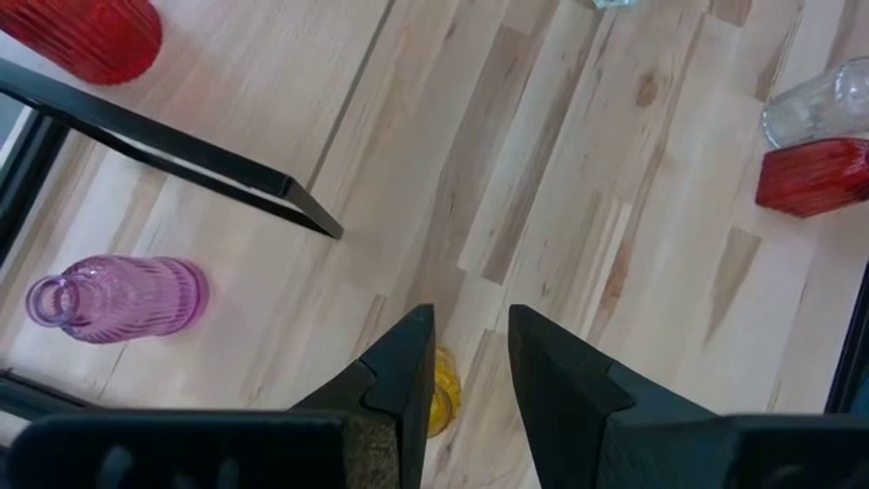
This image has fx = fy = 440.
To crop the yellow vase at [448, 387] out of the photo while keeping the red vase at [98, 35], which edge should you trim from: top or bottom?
Bottom.
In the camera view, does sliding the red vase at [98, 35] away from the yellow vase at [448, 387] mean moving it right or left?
Left.
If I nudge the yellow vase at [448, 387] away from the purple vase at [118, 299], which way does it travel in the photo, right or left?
Right.
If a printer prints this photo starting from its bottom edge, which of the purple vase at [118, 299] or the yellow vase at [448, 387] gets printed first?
The yellow vase.
